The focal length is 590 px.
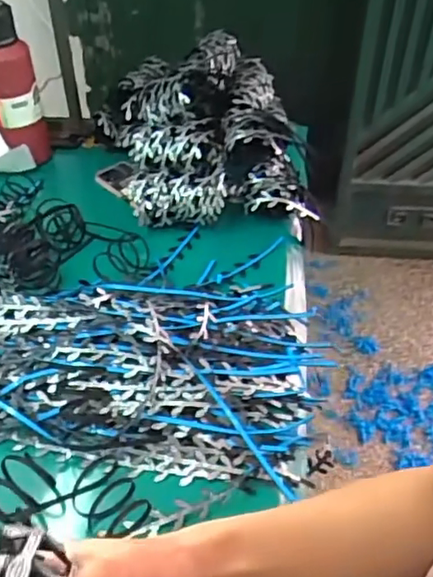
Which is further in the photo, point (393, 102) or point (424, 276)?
point (424, 276)

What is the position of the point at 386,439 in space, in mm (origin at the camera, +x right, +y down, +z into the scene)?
(436, 391, 1548)

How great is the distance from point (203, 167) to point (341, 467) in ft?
2.844

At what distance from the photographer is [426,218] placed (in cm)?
195.9

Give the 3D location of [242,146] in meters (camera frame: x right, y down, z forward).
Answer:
(0.040, -0.224, 0.938)

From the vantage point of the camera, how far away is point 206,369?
73.9 cm

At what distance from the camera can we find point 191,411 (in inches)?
27.70

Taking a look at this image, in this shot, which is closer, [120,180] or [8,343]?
[8,343]

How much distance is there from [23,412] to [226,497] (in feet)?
0.855

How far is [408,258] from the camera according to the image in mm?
2071

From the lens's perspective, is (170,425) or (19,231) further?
(19,231)

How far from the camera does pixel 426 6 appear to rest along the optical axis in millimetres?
1657

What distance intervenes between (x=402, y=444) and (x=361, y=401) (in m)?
0.157

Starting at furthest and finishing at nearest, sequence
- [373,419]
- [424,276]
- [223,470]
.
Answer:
[424,276]
[373,419]
[223,470]

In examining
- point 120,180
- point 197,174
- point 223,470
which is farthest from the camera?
point 120,180

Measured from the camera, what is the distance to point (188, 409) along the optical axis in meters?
0.704

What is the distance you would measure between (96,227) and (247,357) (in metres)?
0.360

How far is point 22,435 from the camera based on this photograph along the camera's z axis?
69.7cm

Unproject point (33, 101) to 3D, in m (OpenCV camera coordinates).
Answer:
(-0.337, -0.343, 1.066)

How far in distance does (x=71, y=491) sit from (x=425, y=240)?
5.455 feet

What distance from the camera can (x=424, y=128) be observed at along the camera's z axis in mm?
1822

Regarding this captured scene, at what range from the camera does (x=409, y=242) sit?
2.035 m

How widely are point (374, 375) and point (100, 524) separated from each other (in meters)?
1.221
